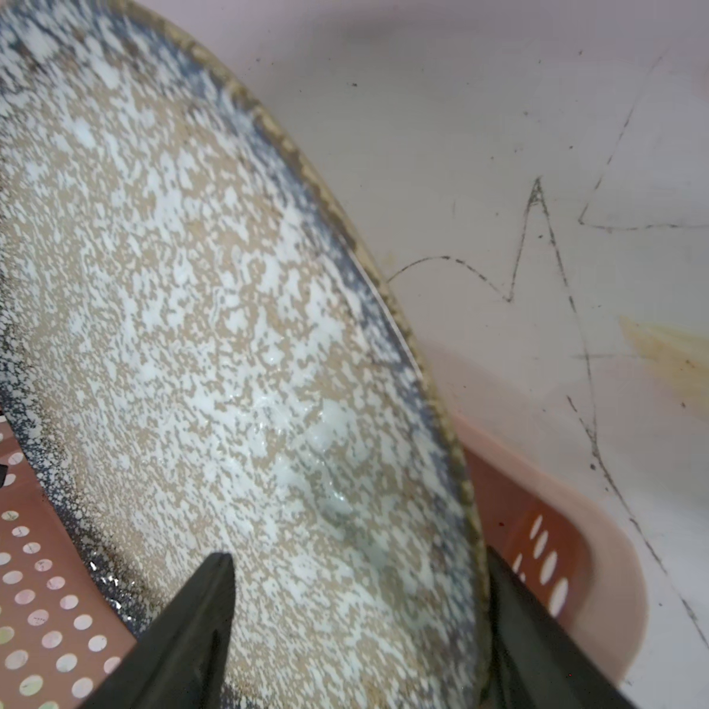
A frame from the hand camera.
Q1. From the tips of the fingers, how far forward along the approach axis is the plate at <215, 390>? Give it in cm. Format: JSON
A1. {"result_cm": 4.5}

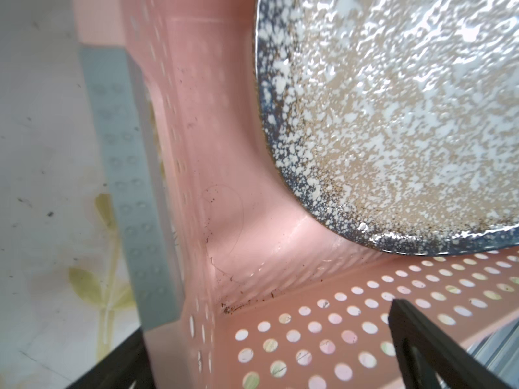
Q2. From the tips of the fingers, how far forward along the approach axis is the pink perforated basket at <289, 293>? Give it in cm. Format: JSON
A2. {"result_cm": 5.4}

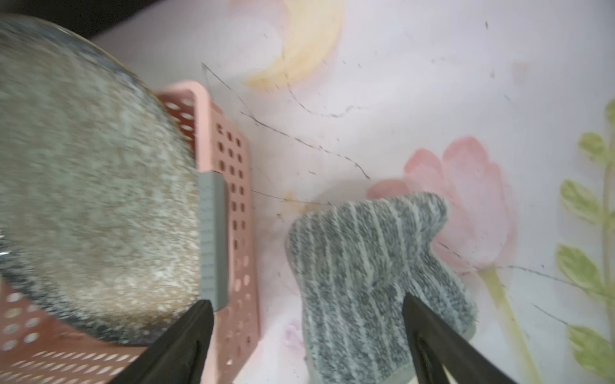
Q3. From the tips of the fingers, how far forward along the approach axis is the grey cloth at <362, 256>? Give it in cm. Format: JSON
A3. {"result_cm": 4.5}

